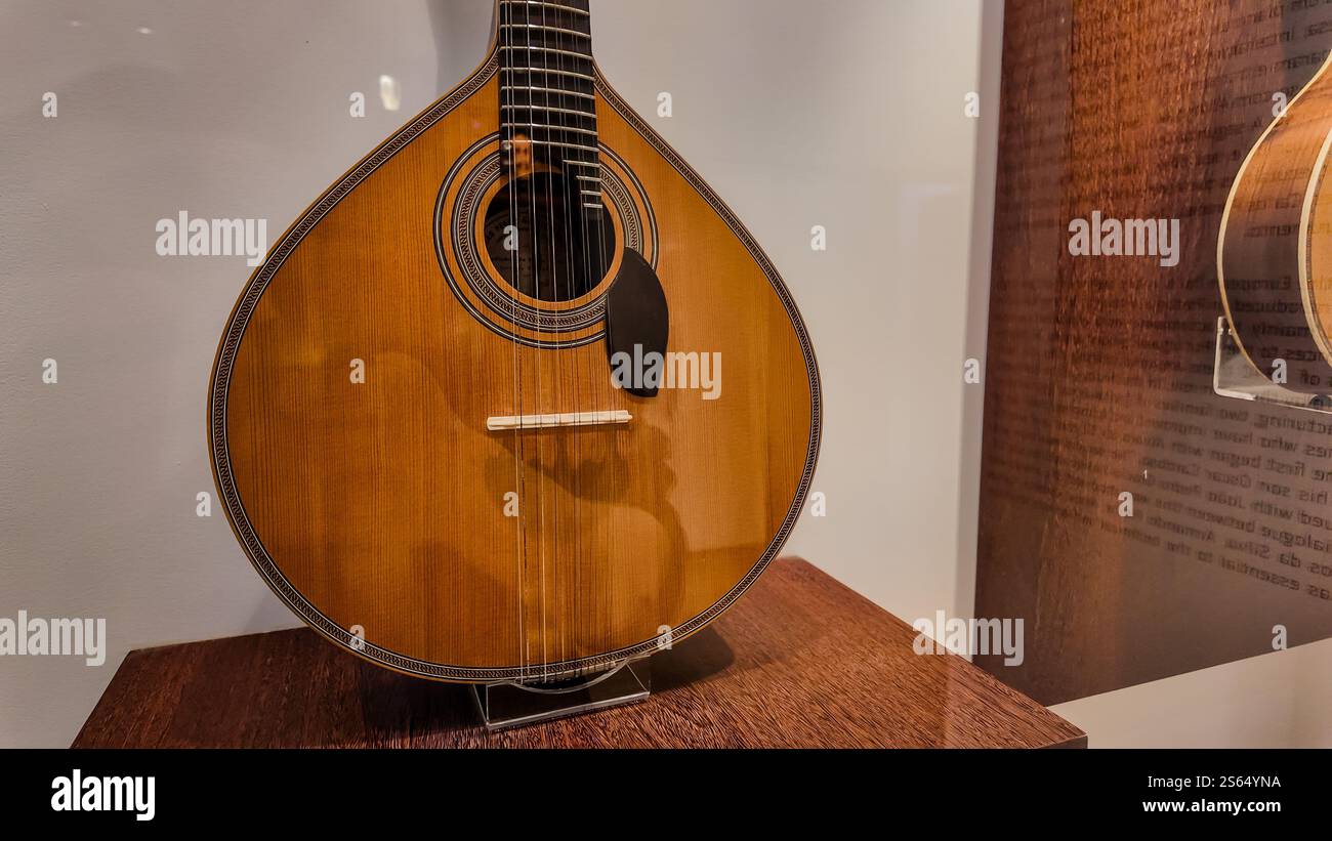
How far apart are the guitar string at column 536, row 354 and the clear plastic stand at column 560, row 695 in real space, point to point, in meters? Just the number.
Answer: 0.208
The clear plastic stand at column 560, row 695 is how far from the camera, in meters? Just the number.
Answer: 0.550
what is distance of the fret at column 550, row 108 to the camera
Use meters. Just the number.
Answer: 0.509
What's the range from the camera to the guitar string at column 536, row 354, in meters? Just the number.
Answer: 0.513
Please estimate how far the sound hole at column 547, row 237 lies from the fret at column 550, row 108. Use meters. Just the number.
Answer: 0.071
